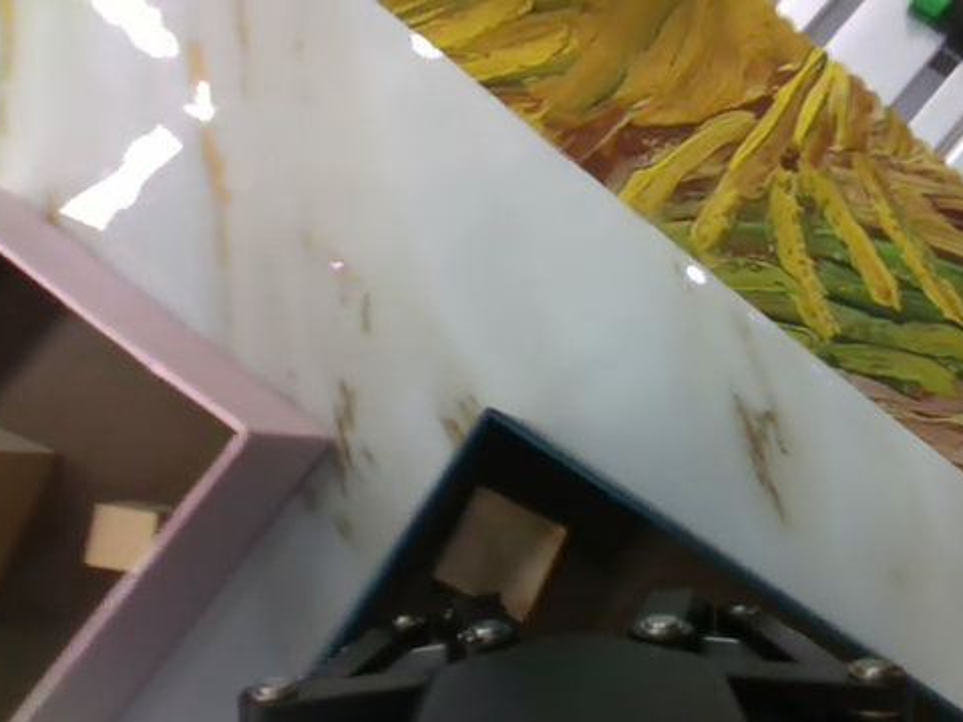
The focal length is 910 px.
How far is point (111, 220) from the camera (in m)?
0.315
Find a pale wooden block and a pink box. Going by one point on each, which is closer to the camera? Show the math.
Pale wooden block: at (499, 552), depth ~ 29.0 cm
Pink box: at (183, 383), depth ~ 23.5 cm
Depths: 23.5 < 29.0
Closer to the camera: pink box
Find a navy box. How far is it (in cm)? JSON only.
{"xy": [475, 453], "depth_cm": 29.0}
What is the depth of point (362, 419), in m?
0.306
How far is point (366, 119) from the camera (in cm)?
31.7
